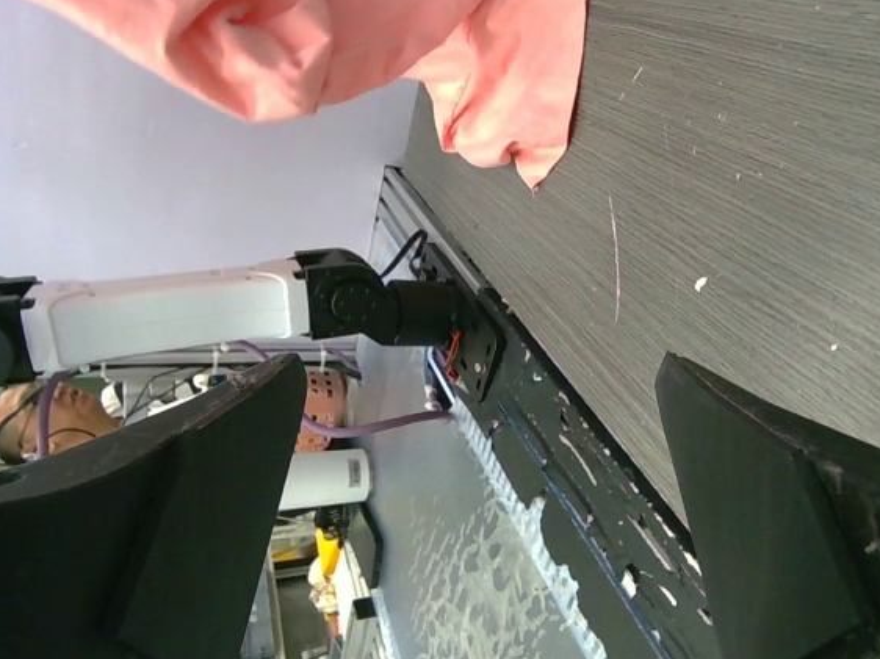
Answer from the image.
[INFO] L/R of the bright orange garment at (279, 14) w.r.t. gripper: left
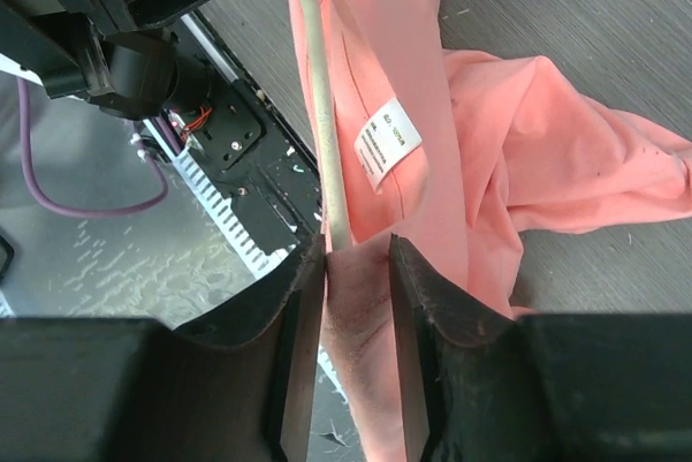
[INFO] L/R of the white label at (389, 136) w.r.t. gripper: right
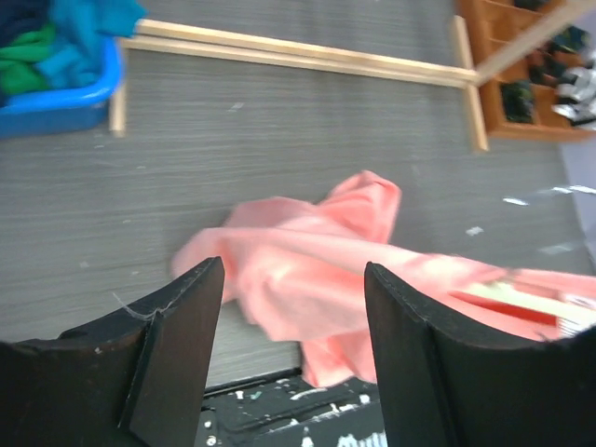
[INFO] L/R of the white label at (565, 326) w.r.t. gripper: right
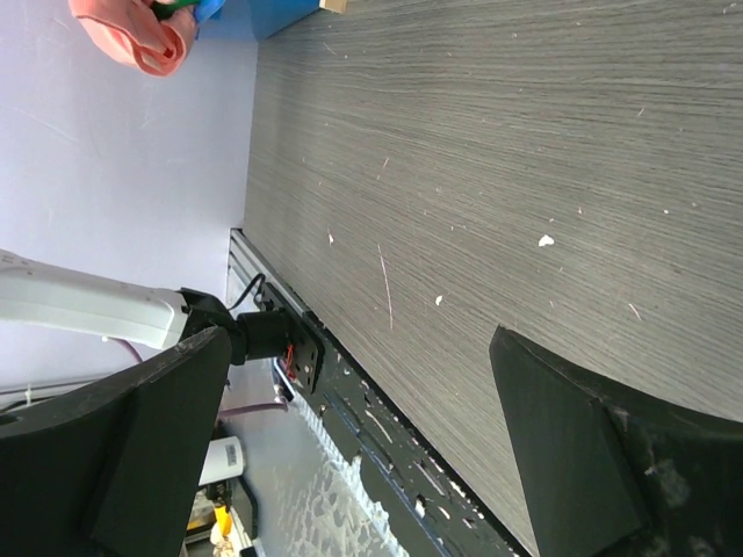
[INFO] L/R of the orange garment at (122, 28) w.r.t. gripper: left
